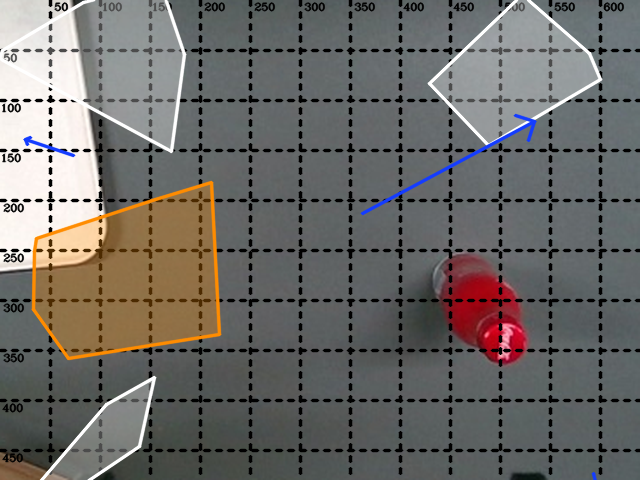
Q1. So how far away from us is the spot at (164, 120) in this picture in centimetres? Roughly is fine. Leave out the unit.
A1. 58

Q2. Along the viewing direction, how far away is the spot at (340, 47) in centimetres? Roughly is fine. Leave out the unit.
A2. 56

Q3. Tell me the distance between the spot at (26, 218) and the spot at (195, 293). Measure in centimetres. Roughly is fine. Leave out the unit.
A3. 16

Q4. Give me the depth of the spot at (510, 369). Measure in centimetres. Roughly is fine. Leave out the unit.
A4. 59

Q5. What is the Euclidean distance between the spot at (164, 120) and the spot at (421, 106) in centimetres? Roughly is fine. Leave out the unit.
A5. 22

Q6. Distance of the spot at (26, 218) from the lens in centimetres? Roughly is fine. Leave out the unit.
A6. 59

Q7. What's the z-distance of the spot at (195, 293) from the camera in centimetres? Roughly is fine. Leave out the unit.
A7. 59

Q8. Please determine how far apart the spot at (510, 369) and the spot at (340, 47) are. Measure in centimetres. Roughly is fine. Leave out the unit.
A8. 32

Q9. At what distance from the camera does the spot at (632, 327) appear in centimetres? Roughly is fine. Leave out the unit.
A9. 58

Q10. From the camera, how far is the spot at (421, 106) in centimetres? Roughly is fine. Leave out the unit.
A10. 56

